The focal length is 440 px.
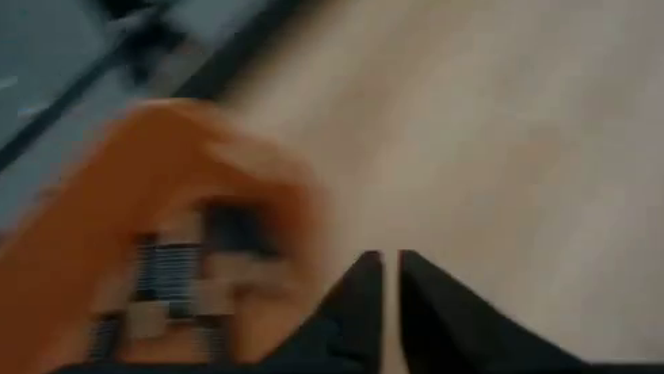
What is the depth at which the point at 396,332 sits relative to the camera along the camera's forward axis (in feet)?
0.60

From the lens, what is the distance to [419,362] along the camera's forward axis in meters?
0.08

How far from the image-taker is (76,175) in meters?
0.17

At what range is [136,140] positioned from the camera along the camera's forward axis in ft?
0.59

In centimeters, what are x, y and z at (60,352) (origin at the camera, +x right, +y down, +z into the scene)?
(-11.9, 7.3, 19.4)

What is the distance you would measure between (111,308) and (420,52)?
203 mm

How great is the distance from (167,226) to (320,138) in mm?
87

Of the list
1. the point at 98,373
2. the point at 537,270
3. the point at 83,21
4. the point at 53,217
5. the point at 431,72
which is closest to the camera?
the point at 98,373

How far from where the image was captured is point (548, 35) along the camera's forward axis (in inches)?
9.42

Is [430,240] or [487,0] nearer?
[430,240]

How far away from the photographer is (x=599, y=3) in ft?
0.80

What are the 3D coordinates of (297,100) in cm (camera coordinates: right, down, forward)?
(-1.9, -4.7, 24.0)

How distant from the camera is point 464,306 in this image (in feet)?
0.24

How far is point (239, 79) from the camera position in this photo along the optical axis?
244mm

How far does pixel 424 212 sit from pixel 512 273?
1.87 inches

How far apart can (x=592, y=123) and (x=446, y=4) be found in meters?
0.11

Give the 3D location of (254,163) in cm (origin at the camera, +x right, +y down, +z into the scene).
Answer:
(-3.2, -1.0, 18.4)

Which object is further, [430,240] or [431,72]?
[431,72]

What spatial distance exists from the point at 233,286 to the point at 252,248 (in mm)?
19

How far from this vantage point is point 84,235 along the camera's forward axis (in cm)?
18.2

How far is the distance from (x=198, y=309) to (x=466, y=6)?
0.22 metres

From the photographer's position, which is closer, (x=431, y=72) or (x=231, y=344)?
(x=231, y=344)

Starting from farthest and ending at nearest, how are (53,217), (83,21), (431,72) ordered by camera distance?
(83,21), (431,72), (53,217)
